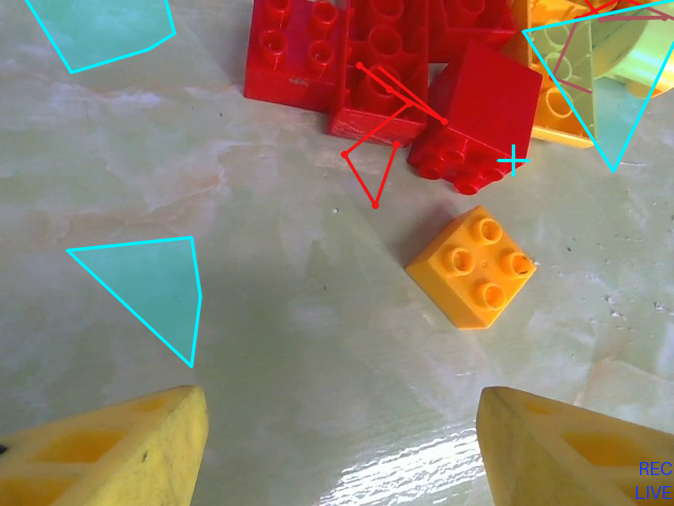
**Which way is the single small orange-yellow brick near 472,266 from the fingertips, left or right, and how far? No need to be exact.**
right by 4 cm

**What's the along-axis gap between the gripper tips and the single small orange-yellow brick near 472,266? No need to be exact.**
about 5 cm

